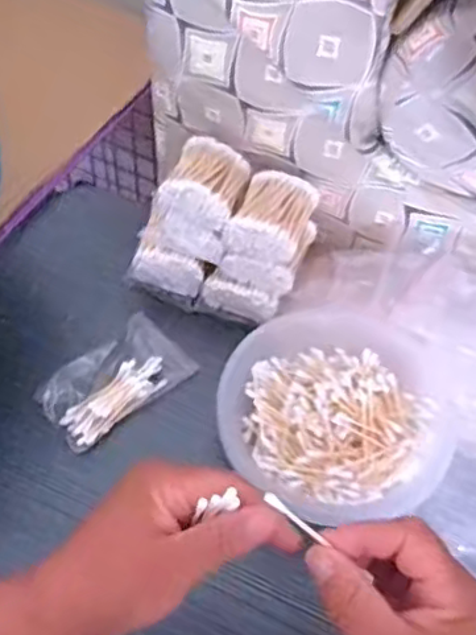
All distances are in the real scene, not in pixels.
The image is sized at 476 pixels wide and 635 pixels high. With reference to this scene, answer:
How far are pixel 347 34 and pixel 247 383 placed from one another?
10.00 inches

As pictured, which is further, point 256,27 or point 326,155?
point 326,155

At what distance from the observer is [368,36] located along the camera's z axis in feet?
1.61

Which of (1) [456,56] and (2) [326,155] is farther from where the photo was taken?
(2) [326,155]

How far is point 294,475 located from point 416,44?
12.04 inches

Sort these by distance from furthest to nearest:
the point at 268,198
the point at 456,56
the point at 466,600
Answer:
the point at 268,198
the point at 456,56
the point at 466,600

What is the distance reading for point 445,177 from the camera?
572 mm

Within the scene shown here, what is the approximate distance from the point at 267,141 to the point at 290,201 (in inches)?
2.13

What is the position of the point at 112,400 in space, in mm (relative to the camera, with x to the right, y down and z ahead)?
(-101, 67, 584)

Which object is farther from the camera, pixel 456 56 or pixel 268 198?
pixel 268 198

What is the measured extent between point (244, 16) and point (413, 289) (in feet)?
0.82

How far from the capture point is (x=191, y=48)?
1.846 feet

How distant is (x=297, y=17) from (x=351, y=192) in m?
0.16

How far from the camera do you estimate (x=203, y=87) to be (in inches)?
23.22

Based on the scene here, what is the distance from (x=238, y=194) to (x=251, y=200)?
0.46 inches

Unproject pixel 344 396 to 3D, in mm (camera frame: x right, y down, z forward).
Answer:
(78, 59, 545)

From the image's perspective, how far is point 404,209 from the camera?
60.3 cm

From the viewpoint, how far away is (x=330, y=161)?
0.59 m

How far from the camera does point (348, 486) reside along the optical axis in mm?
518

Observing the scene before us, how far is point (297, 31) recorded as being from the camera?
501 mm

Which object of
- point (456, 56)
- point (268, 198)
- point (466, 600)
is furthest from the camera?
point (268, 198)

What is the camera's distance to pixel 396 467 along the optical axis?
0.53 meters

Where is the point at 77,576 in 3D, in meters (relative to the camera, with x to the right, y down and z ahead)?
(-0.077, 0.123, 0.343)
